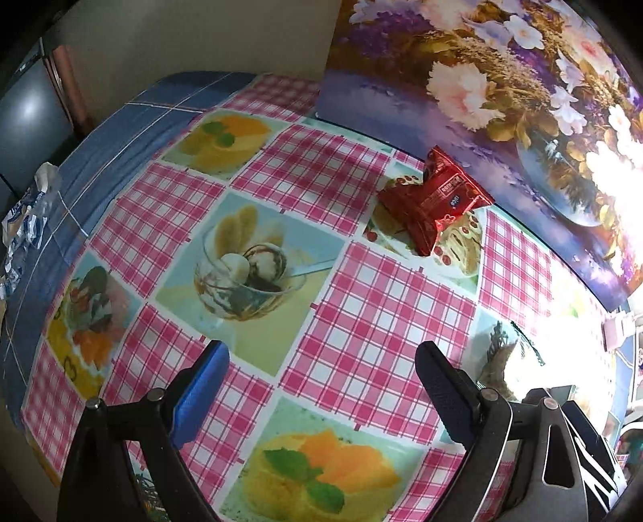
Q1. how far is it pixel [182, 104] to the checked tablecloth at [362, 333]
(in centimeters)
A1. 41.8

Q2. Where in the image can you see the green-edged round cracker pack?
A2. Can't see any green-edged round cracker pack.

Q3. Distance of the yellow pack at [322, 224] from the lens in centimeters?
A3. Not in this picture.

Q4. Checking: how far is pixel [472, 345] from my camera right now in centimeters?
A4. 17.0

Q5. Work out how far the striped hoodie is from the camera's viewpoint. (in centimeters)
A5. Not in view.

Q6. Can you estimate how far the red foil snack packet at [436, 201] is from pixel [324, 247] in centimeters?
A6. 9.6

